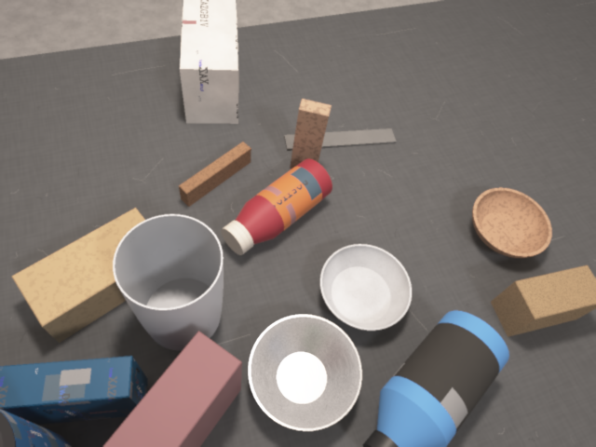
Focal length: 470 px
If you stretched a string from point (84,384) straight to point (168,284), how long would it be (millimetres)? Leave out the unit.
122
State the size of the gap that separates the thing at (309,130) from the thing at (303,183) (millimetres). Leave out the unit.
8
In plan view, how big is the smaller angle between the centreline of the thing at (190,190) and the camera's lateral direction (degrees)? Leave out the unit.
47
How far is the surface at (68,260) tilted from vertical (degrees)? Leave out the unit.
90
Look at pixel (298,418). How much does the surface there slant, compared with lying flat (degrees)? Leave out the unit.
48
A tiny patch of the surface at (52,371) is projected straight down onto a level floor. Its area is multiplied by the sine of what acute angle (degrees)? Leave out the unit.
90
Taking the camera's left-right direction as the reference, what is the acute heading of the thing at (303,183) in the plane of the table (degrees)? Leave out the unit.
45
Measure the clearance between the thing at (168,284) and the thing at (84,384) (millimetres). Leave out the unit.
24
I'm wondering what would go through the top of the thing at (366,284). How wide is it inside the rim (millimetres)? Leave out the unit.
79
